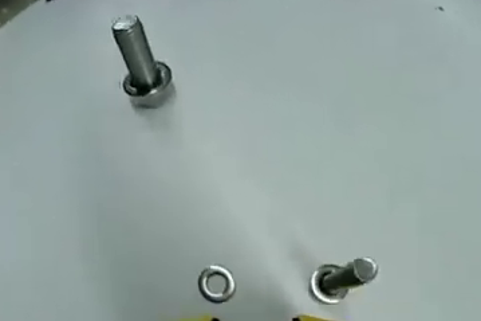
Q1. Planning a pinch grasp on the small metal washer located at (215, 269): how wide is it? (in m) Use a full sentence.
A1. A grasp on the small metal washer located at (215, 269) requires a jaw opening of about 0.019 m.

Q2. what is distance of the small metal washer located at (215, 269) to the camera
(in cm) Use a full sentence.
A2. From the lens, the small metal washer located at (215, 269) is about 14.5 cm away.

